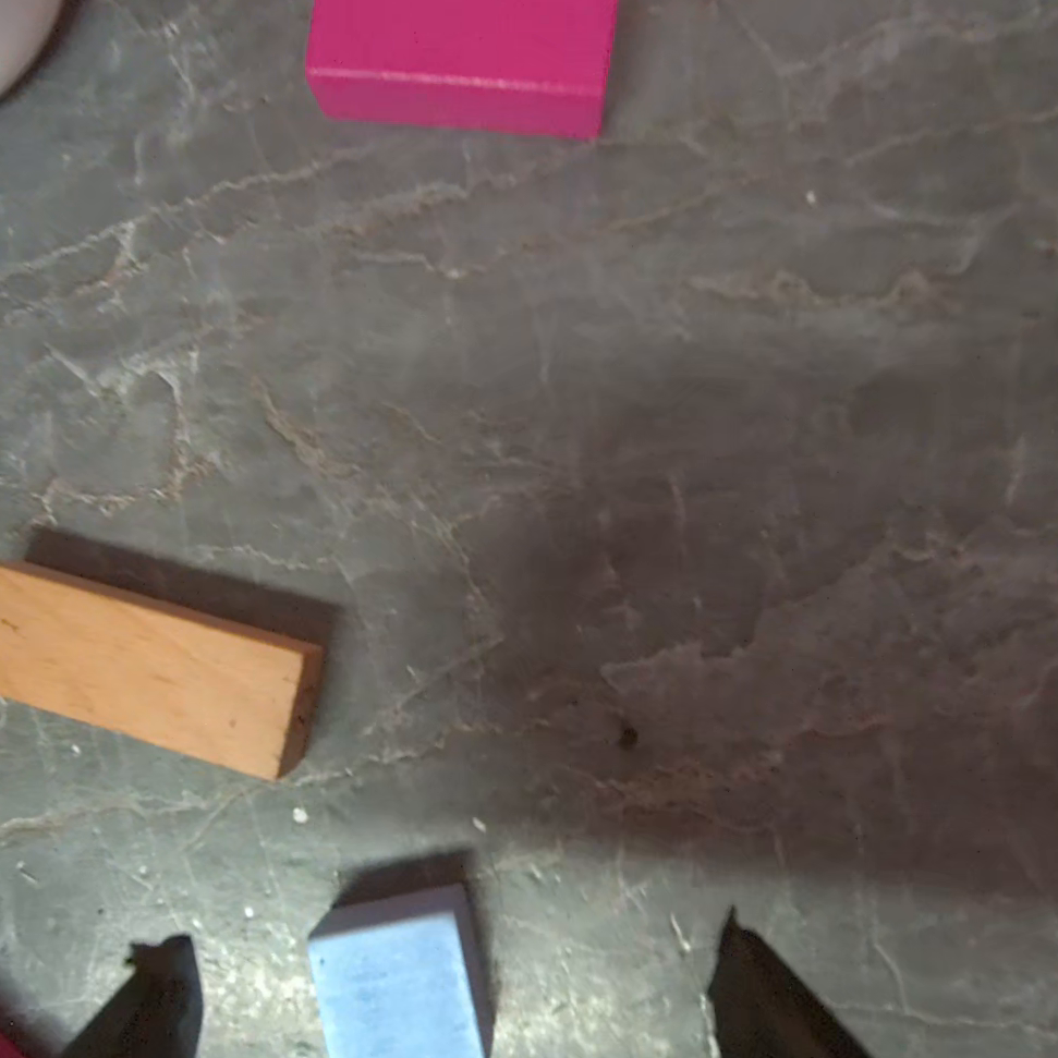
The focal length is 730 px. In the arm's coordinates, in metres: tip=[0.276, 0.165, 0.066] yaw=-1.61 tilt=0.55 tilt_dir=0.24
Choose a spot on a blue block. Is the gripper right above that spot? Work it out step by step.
Blue block: at (392, 951)
Spot straight below the gripper: (499, 853)
Gap right in the picture ≈ -0.018 m
Gap up in the picture ≈ -0.014 m
Picture right, in the arm's axes = (cos(yaw), sin(yaw)) = (cos(-1.61), sin(-1.61)) = (-0.039, -0.999)
Picture up, in the arm's axes = (-sin(yaw), cos(yaw)) = (0.999, -0.039)
Move = gap right × picture right + gap up × picture up = -0.018 × (-0.039, -0.999) + (-0.014) × (0.999, -0.039) = (-0.013, 0.019) m
Goal = tip + move = (0.276, 0.165) + (-0.013, 0.019) = (0.263, 0.184) m
Distance to move = √((-0.013)² + 0.019²) = 0.023 m
Lined up (within 0.02 m)? 0.023 ≥ 0.02, so no
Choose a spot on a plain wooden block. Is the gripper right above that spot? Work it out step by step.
Plain wooden block: at (196, 683)
Spot straight below the gripper: (499, 853)
Gap right in the picture ≈ -0.059 m
Gap up in the picture ≈ 0.033 m
Picture right, in the arm's axes = (cos(yaw), sin(yaw)) = (cos(-1.61), sin(-1.61)) = (-0.039, -0.999)
Picture up, in the arm's axes = (-sin(yaw), cos(yaw)) = (0.999, -0.039)
Move = gap right × picture right + gap up × picture up = -0.059 × (-0.039, -0.999) + 0.033 × (0.999, -0.039) = (0.035, 0.058) m
Goal = tip + move = (0.276, 0.165) + (0.035, 0.058) = (0.311, 0.223) m
Distance to move = √(0.035² + 0.058²) = 0.068 m
Lined up (within 0.02 m)? 0.068 ≥ 0.02, so no
